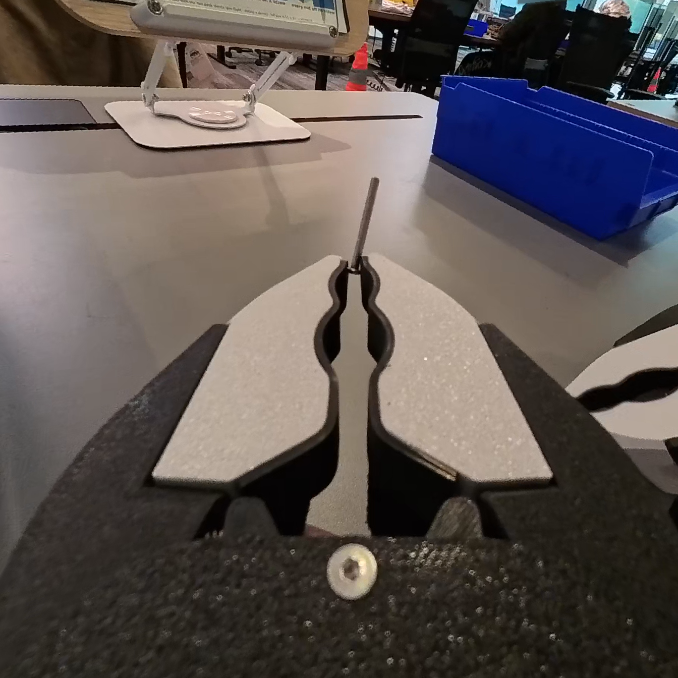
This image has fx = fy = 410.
Input: The spot at (54, 16) — depth, in centimeters?
Output: 123.0 cm
Input: How far away from the viewer does the spot at (406, 632) sit, in centimeters?
Output: 4.8 cm
Input: Please report the distance between the lens and the spot at (107, 367). Use centimeters.
Output: 22.3 cm
Input: The spot at (564, 187): less than 17 cm from camera? (Y/N)
Output: N
Input: If you stretched a string from the spot at (406, 632) straight to the spot at (275, 404), how long would it be, in centimeters?
Output: 4.1 cm
